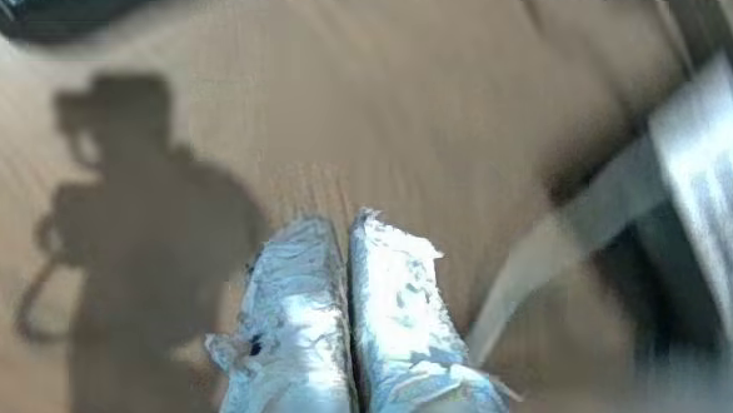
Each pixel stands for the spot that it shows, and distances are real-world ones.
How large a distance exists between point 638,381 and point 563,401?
0.239 feet

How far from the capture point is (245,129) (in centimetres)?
59.1

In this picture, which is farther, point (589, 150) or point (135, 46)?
point (589, 150)

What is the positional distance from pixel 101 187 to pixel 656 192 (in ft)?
1.380

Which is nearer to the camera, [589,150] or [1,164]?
[1,164]

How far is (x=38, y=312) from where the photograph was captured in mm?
562

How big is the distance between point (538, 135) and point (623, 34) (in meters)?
0.100

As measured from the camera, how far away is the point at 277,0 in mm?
581

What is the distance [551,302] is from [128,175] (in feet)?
1.226

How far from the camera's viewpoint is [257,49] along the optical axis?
22.94 inches

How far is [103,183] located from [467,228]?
29.3cm

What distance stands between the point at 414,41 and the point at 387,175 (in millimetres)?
101

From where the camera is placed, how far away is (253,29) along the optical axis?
1.899 ft

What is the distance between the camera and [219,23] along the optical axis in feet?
1.866

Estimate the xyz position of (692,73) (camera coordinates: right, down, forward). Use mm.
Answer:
(254, -103, 684)

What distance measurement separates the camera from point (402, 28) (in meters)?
0.617

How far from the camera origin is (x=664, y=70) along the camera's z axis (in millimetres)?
696

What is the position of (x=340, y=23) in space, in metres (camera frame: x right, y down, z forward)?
(-0.021, -0.131, 0.601)

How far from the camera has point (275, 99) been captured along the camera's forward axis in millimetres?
595

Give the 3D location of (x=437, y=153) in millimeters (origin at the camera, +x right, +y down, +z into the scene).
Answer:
(53, -40, 652)

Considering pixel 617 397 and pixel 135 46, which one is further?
pixel 617 397
